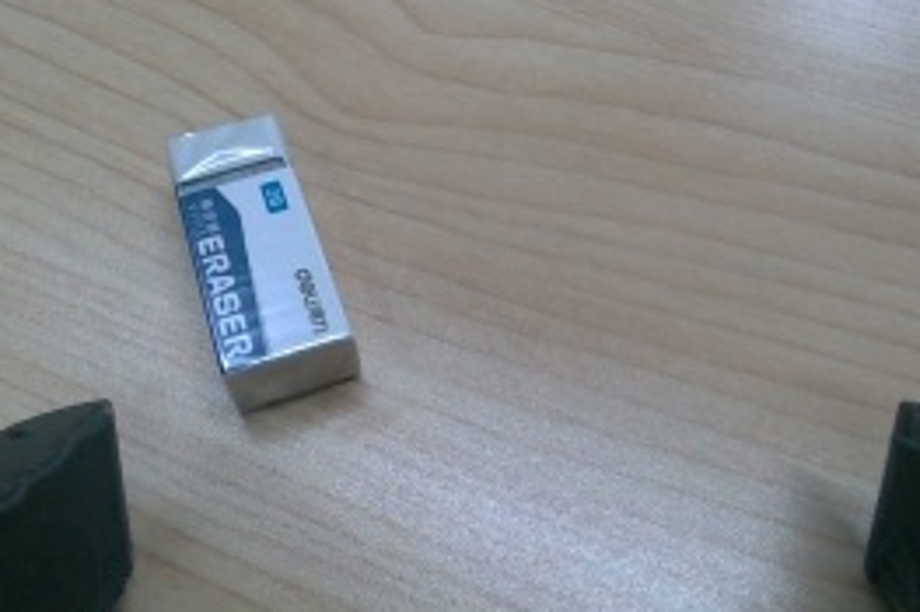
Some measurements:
Q1. What's the z-distance of the eraser at pixel (267, 288) from the camera? Answer in a sentence.
A1. The camera is 10.2 cm from the eraser at pixel (267, 288).

Q2. Edge to edge, how wide is the eraser at pixel (267, 288)? Tell me briefly.
A2. About 1.7 cm.

